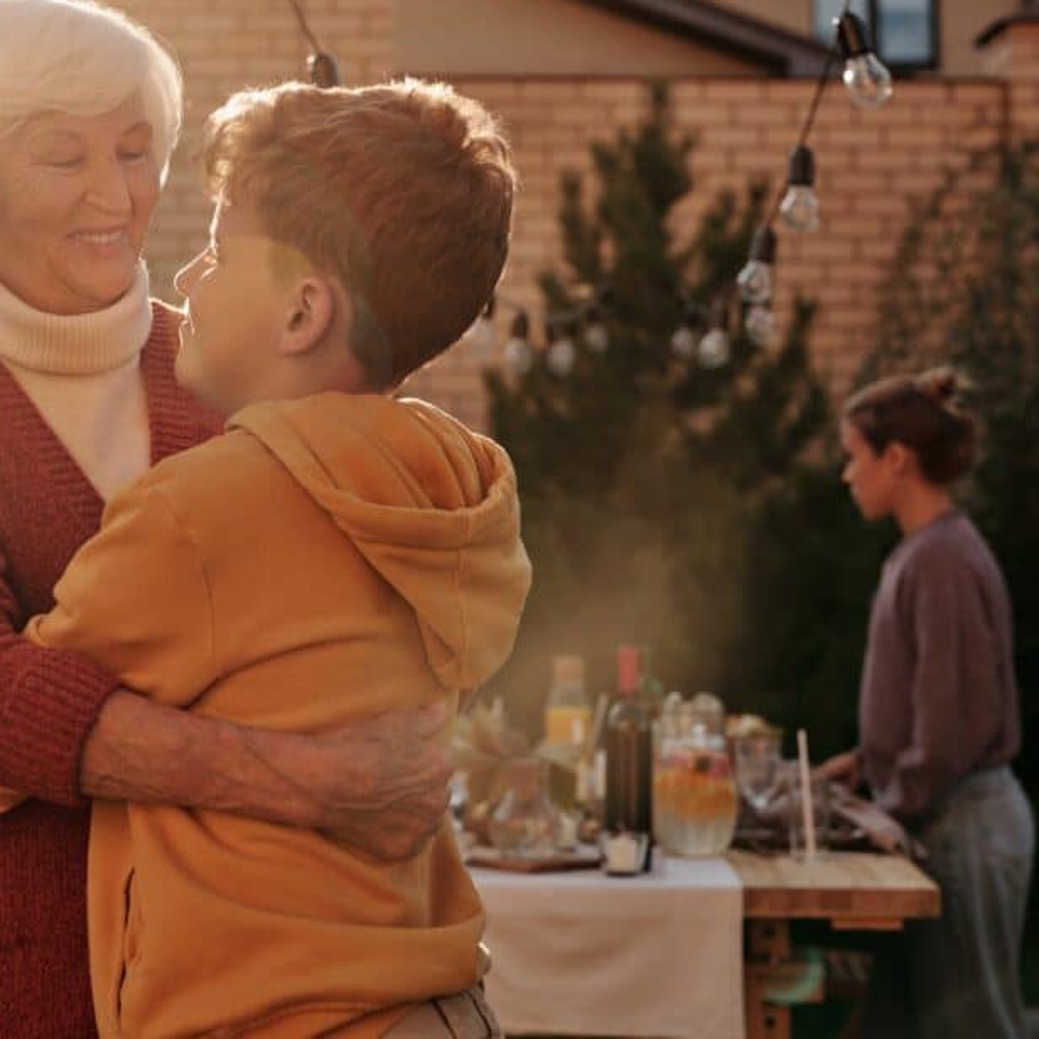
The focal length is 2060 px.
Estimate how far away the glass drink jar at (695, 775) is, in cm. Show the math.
Edges: (697, 695), (697, 858)
Real span ≈ 35.7 cm
Span in pixels = 858 - 695 = 163 px
Depth = focal length * real span / span in pixels = 2060 * 35.7 / 163 = 451.2 cm
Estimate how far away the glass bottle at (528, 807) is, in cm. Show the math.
Edges: (525, 757), (525, 857)
Real span ≈ 21.0 cm
Span in pixels = 857 - 757 = 100 px
Depth = focal length * real span / span in pixels = 2060 * 21.0 / 100 = 432.6 cm
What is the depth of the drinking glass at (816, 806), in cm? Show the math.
Edges: (798, 758), (799, 855)
Real span ≈ 21.6 cm
Span in pixels = sqrt((799 - 798)^2 + (855 - 758)^2) = 97 px
Depth = focal length * real span / span in pixels = 2060 * 21.6 / 97 = 458.7 cm
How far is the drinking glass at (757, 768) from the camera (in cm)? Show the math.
Edges: (753, 733), (763, 811)
Real span ≈ 18.2 cm
Span in pixels = sqrt((763 - 753)^2 + (811 - 733)^2) = 79 px
Depth = focal length * real span / span in pixels = 2060 * 18.2 / 79 = 474.6 cm
